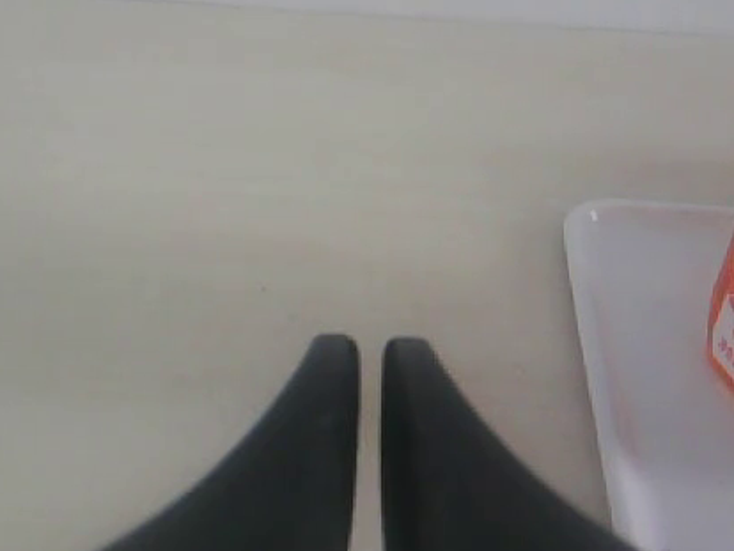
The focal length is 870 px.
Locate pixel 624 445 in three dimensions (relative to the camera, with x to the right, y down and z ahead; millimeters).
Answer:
(99, 65, 343)

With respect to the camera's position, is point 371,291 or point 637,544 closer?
point 637,544

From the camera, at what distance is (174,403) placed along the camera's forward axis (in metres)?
0.359

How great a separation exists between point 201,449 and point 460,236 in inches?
7.00

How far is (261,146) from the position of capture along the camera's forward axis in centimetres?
51.9

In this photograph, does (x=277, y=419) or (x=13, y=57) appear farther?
(x=13, y=57)

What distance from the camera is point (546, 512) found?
7.6 centimetres

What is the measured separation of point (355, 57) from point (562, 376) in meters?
0.332

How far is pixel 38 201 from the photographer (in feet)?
1.542

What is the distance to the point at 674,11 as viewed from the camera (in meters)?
0.651

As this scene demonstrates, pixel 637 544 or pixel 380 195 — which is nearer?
pixel 637 544

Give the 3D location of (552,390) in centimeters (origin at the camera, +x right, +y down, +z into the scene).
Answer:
(7.7, 4.7, 36.7)

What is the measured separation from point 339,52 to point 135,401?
351 mm

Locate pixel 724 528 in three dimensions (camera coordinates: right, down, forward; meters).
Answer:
(0.125, 0.088, 0.315)

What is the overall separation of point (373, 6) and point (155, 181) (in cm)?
27.7

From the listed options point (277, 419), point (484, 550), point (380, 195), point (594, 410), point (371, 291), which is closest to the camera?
point (484, 550)

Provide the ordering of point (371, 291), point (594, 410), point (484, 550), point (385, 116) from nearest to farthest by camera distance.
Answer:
point (484, 550) < point (594, 410) < point (371, 291) < point (385, 116)

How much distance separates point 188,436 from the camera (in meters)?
0.346

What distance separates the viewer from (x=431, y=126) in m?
0.543

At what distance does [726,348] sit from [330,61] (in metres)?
0.359

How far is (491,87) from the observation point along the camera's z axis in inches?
23.09

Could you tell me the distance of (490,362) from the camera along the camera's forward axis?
0.379 m

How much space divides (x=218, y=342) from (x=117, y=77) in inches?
11.05
